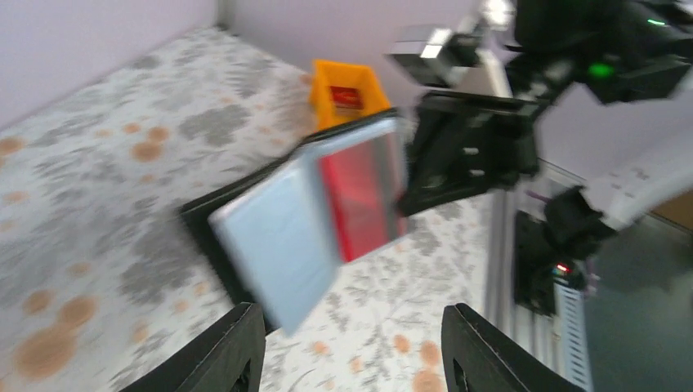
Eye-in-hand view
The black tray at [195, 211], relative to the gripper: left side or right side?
left
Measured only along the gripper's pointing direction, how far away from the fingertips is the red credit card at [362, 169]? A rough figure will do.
0.15m
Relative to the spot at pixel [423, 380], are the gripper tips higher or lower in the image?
higher
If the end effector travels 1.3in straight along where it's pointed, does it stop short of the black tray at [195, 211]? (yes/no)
yes
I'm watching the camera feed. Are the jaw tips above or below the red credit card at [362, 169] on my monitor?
below
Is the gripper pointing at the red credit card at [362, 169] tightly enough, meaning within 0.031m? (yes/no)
yes
